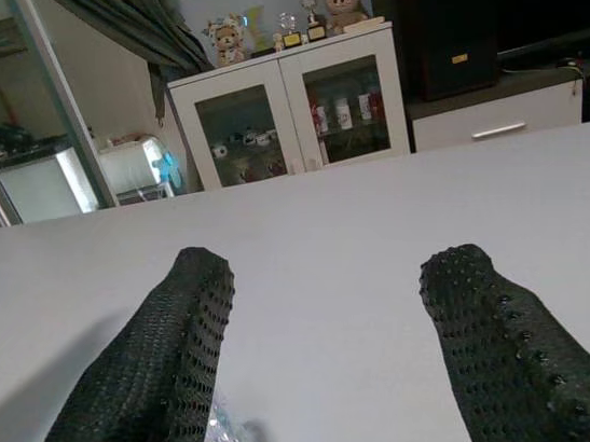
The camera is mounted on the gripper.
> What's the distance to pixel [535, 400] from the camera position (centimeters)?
roughly 6.2cm
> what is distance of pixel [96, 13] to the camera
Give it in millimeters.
roughly 1367mm
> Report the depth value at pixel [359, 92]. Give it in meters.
roughly 1.232m
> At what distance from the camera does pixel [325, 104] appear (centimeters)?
roughly 125.6cm
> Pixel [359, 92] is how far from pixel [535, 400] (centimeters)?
roughly 124.2cm
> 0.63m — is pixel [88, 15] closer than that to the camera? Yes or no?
no
